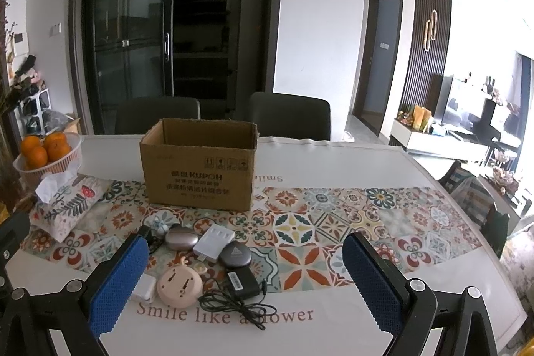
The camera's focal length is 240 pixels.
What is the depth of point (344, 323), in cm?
29.1
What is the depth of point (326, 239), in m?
0.449
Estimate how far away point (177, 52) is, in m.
1.617
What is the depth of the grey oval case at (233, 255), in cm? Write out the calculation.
True size ≈ 5.2 cm
Endpoints: (222, 249), (249, 264)
Size in pixels = sqrt((249 - 222)^2 + (264 - 249)^2) = 31 px
Depth = focal length * true size / size in pixels = 240 * 5.2 / 31 = 40.3 cm
